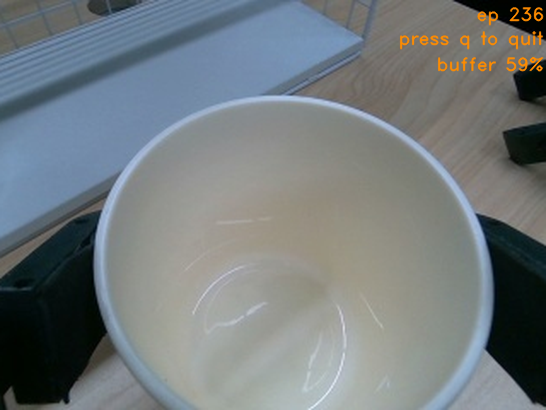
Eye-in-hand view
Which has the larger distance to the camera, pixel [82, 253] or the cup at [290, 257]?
the cup at [290, 257]
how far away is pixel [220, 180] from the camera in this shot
0.100 m
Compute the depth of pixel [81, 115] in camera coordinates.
0.224 m
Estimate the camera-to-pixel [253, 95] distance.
0.249 m
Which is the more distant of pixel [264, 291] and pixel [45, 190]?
pixel [45, 190]
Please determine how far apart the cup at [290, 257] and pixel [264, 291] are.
0.015 m
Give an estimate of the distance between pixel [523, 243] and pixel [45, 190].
0.208 m
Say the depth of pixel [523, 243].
0.078 m
